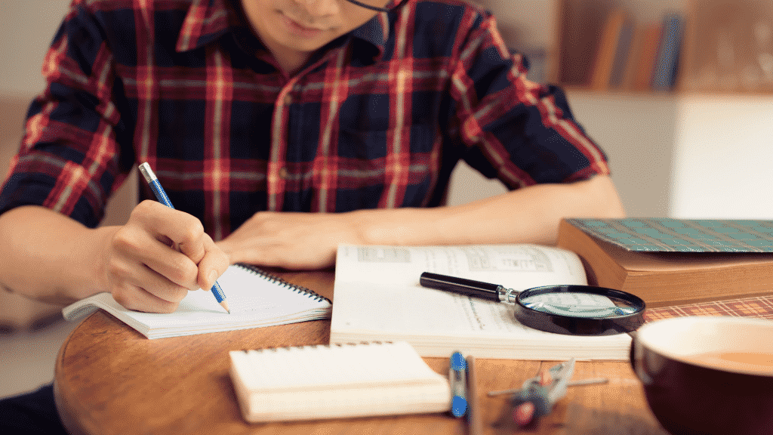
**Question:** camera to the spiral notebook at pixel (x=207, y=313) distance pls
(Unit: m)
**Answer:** 0.718

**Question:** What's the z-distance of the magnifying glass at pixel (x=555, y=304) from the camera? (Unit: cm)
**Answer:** 69.2

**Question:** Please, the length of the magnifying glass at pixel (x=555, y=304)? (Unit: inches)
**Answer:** 6.6

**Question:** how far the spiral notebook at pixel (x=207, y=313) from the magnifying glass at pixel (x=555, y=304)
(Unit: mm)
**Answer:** 265

